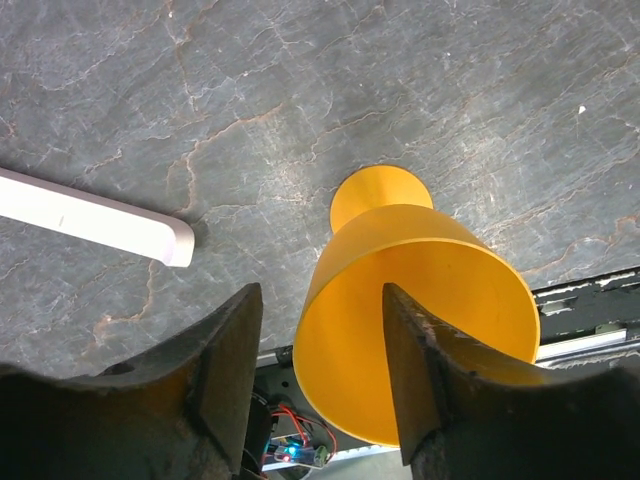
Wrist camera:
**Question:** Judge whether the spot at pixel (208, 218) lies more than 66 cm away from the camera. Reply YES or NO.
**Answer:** NO

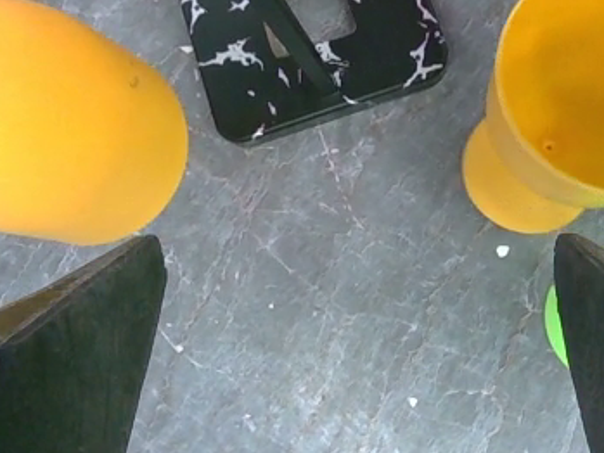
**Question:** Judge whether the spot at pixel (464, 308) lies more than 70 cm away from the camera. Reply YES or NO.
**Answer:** NO

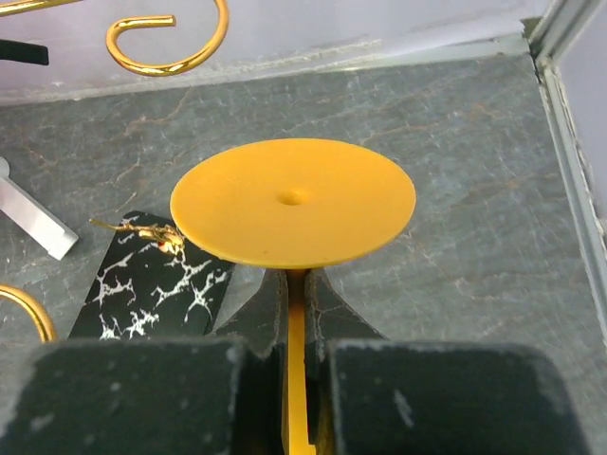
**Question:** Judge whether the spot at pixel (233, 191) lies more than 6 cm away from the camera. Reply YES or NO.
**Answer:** YES

